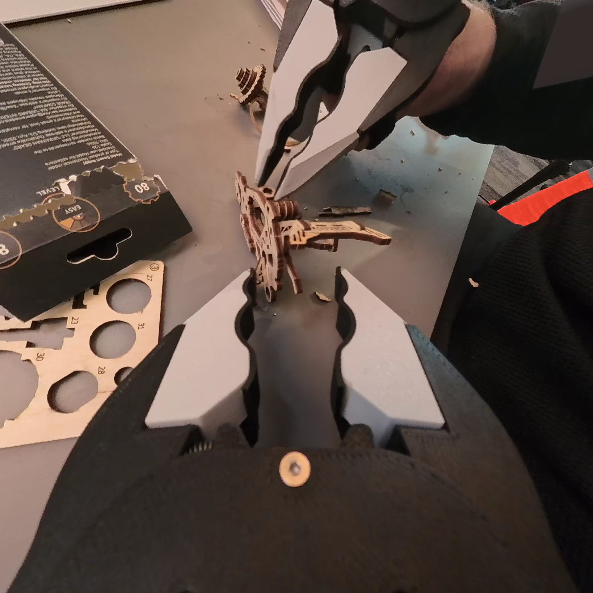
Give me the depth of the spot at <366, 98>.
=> 5.6 inches
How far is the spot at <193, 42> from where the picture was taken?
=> 9.4 inches
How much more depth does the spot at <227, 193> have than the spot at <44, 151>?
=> 2.4 inches
